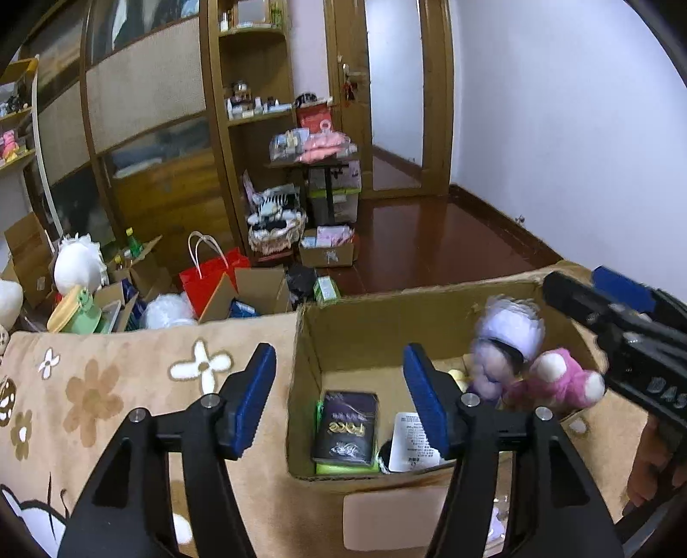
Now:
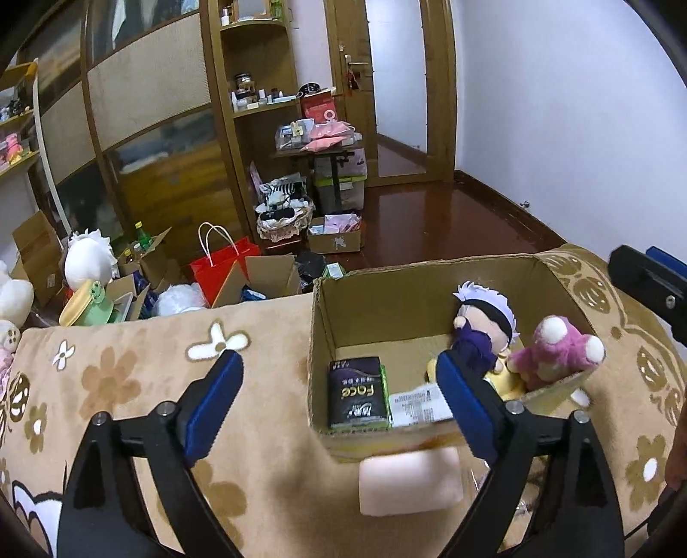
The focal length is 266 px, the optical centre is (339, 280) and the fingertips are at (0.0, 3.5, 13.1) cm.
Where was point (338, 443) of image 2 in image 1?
[321, 486]
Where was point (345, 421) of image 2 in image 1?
[328, 457]
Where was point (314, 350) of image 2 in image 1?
[296, 381]
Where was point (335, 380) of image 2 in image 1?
[324, 411]
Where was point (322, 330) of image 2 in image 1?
[305, 359]
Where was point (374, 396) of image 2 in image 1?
[362, 437]
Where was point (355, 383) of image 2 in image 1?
[345, 418]
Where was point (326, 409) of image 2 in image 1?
[310, 441]
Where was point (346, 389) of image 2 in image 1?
[334, 423]
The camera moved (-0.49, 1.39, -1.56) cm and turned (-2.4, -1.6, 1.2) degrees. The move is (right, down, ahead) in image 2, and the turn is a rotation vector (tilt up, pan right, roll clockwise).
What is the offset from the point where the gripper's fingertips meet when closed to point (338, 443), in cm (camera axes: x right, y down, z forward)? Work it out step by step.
In image 1: (321, 486)
Lens distortion: too large to triangulate
Depth by eye ≈ 14.6 cm
Right of the camera ≈ -0.1 cm
Down from the camera ≈ 10.4 cm
From the fingertips = (right, down, depth) − fingertips = (-0.1, 10.4, 14.6) − (0.0, 3.5, 13.1) = (-0.1, 6.9, 1.5) cm
Between the fingers? no
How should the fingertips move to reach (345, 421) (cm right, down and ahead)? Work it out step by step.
In image 1: (328, 457)
Lens distortion: too large to triangulate
Depth by eye ≈ 18.3 cm
Right of the camera ≈ 0.4 cm
Down from the camera ≈ 10.8 cm
From the fingertips = (right, down, depth) − fingertips = (0.4, 10.8, 18.3) − (0.0, 3.5, 13.1) = (0.4, 7.3, 5.2) cm
Between the fingers? no
